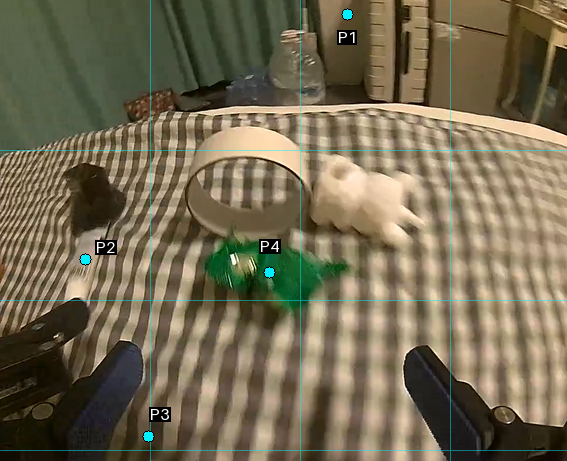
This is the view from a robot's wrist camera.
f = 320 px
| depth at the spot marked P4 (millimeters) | 174 |
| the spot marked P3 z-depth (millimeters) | 145 |
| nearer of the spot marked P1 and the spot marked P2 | spot marked P2 |
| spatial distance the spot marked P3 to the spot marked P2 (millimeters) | 153 |
